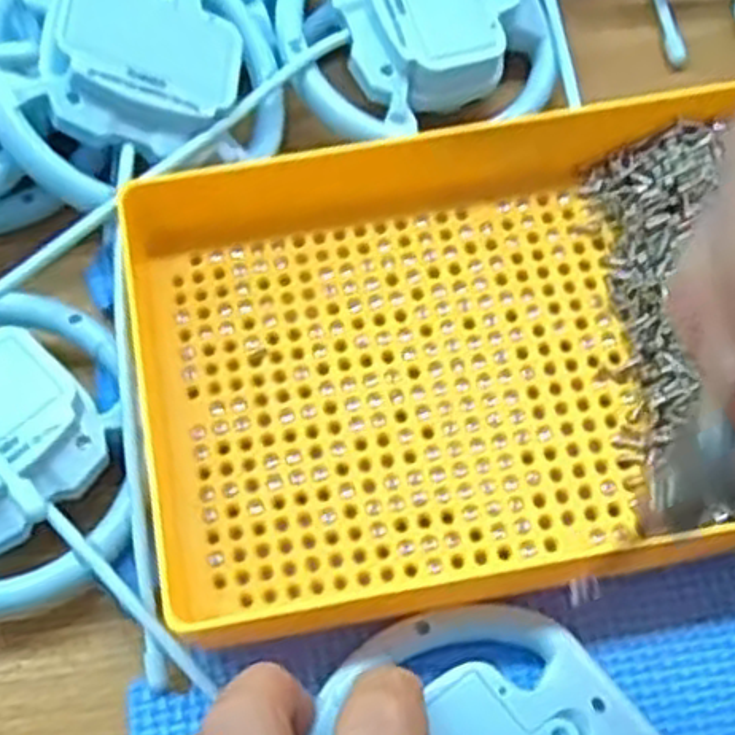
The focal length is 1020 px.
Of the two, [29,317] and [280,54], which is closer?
[29,317]

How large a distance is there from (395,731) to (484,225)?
0.18 m

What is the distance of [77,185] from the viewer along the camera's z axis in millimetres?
343

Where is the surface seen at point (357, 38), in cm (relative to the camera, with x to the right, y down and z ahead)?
(-0.4, -11.7, 38.0)

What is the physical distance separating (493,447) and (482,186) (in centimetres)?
9.2

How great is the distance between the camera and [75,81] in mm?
337

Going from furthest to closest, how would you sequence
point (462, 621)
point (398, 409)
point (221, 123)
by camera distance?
point (221, 123)
point (398, 409)
point (462, 621)

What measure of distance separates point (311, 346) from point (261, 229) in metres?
0.05

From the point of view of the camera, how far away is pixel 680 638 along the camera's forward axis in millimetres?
296

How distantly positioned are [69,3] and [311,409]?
0.498 feet

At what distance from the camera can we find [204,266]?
34.8 cm

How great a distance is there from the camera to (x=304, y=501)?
30.7 cm

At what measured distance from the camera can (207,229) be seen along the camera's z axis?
0.35m

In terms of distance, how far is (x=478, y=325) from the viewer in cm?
33.4

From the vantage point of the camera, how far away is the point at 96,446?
1.021 feet

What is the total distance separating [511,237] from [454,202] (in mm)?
23

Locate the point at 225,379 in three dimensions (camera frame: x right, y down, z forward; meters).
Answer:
(-0.046, 0.004, 0.328)

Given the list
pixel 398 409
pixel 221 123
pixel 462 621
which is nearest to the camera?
pixel 462 621

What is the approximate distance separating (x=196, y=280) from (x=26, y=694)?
14.3cm

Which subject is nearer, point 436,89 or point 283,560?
point 283,560

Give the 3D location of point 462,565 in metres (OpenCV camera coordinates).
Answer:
(0.028, 0.058, 0.297)

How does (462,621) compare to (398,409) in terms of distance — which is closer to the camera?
(462,621)

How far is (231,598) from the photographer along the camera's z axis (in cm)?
29.3
